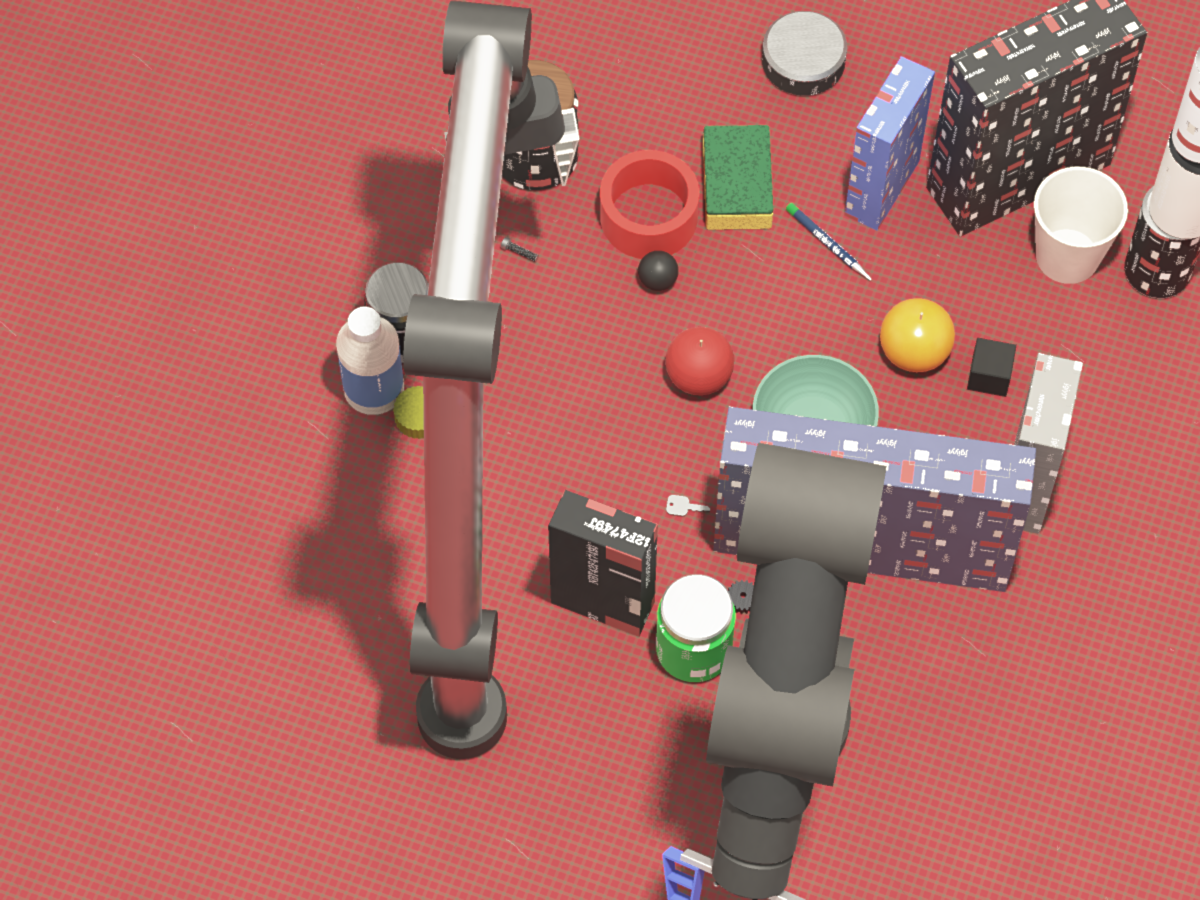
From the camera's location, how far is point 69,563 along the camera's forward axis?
290.5cm

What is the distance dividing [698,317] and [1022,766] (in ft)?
1.794

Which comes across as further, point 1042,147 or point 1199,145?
point 1042,147

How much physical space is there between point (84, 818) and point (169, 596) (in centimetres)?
22.7

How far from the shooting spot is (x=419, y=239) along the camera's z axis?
306.1 cm

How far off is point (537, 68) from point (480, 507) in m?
0.635

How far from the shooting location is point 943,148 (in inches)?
117.90

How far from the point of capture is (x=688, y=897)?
2.451m

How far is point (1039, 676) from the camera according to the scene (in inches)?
112.37

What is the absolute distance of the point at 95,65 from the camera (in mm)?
3152

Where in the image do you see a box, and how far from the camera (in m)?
(1047, 427), 2.766 m

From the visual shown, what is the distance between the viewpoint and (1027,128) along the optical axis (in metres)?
2.930

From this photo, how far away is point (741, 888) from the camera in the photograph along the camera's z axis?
238.0 centimetres

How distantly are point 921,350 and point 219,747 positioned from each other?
0.757 m

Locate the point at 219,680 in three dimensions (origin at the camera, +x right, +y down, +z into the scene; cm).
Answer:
(-35.0, 21.2, 285.3)

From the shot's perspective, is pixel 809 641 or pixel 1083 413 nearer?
pixel 809 641

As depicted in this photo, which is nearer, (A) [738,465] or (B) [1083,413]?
(A) [738,465]

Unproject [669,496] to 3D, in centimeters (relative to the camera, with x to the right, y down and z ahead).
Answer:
(6.6, 4.4, 293.2)

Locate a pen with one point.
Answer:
(825, 239)
